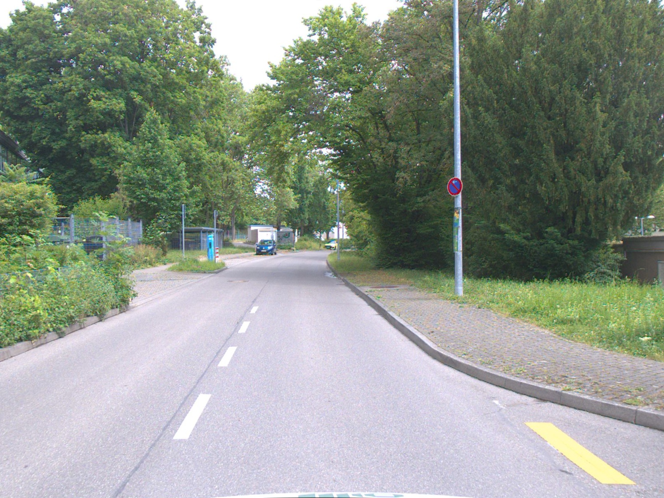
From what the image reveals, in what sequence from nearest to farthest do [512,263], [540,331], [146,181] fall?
1. [540,331]
2. [512,263]
3. [146,181]

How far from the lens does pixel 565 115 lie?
17.1m

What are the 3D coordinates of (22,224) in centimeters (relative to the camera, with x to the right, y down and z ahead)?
(-1227, -93, 2627)

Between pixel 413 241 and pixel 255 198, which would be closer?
pixel 413 241

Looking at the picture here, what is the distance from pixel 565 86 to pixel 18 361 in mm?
13894

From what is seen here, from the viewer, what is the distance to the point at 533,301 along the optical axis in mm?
12265

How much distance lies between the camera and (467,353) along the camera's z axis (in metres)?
8.72

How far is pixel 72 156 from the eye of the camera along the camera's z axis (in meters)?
51.1

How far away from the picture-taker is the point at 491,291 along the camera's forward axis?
1587cm

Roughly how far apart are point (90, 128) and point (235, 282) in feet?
118

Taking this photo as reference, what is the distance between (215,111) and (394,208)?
114 feet

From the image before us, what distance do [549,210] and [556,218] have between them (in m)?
1.37

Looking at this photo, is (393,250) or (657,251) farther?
(393,250)

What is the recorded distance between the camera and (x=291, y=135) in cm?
2698

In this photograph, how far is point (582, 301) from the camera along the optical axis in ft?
37.1

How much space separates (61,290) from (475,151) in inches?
493

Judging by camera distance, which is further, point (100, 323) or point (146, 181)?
point (146, 181)

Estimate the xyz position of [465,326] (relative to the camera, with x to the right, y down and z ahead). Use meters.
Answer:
(2.23, 1.23, 11.21)

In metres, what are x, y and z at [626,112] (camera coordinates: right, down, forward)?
(7.21, -3.19, 16.54)

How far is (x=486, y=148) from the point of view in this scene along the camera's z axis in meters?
19.2

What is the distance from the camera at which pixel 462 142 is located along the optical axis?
19404 mm

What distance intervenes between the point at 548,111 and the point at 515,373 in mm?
11630

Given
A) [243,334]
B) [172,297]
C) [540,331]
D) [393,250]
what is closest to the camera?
[540,331]
